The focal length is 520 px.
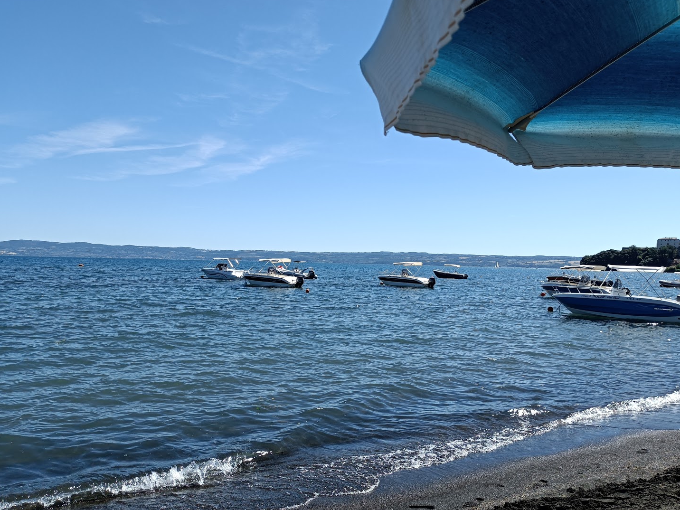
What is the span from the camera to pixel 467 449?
7.59 metres

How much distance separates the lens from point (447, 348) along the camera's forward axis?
17.0m

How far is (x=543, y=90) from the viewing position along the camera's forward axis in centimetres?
286

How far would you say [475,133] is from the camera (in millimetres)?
2720

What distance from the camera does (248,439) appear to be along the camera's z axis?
7.99 meters

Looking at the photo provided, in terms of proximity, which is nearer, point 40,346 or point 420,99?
point 420,99

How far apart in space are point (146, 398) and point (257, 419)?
2725 millimetres

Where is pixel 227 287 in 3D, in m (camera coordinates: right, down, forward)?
(-10.51, 3.04, 48.00)

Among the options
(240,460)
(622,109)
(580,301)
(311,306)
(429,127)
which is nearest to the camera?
(429,127)

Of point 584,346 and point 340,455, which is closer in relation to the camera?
point 340,455

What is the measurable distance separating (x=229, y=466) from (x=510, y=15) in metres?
6.50

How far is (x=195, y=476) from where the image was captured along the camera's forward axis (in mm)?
6629

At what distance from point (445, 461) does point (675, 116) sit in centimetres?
540

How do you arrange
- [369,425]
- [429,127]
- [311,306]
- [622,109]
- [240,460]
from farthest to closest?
1. [311,306]
2. [369,425]
3. [240,460]
4. [622,109]
5. [429,127]

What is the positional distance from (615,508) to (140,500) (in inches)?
201

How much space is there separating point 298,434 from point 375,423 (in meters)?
1.47

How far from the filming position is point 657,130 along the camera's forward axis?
3338mm

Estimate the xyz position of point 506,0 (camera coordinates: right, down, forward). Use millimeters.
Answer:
(701, -1072, 2185)

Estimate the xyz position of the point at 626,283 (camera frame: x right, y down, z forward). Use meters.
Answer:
(42.28, 4.27, 76.09)

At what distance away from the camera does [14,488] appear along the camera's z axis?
631 cm

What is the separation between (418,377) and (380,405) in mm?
2723

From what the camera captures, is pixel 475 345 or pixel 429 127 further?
pixel 475 345

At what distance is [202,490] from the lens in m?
6.23
